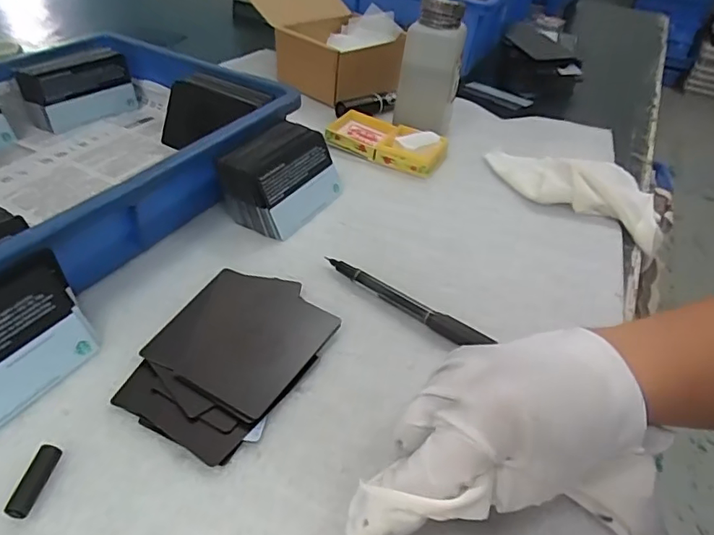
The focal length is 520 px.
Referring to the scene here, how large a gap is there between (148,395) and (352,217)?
0.209 meters

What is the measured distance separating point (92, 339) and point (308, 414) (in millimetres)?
131

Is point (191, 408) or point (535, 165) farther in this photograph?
point (535, 165)

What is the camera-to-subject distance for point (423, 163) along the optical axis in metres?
0.471

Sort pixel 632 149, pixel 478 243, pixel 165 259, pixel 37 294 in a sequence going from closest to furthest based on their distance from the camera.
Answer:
1. pixel 37 294
2. pixel 165 259
3. pixel 478 243
4. pixel 632 149

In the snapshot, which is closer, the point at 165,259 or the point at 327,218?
the point at 165,259

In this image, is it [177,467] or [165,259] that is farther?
[165,259]

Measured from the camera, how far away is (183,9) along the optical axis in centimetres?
108.9

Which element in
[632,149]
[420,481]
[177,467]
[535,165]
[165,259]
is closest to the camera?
[420,481]

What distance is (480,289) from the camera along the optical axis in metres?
0.368

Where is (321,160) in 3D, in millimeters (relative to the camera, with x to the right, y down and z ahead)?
(-29, -86, 422)

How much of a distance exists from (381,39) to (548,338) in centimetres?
44.7

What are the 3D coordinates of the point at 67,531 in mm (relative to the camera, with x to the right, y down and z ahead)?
(-125, 114, 226)

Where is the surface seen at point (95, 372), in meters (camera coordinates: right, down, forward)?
(-0.144, 0.058, 0.287)

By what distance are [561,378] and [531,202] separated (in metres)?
0.257

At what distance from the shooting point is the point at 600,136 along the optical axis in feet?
1.901

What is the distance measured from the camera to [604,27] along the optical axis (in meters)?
1.019

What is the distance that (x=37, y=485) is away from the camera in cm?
23.3

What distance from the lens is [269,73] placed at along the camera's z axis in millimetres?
650

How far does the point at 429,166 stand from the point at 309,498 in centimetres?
31.6

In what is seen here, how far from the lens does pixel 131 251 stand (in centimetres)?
35.5

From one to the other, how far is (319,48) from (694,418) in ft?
1.537

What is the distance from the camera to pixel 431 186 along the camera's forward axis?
0.461m
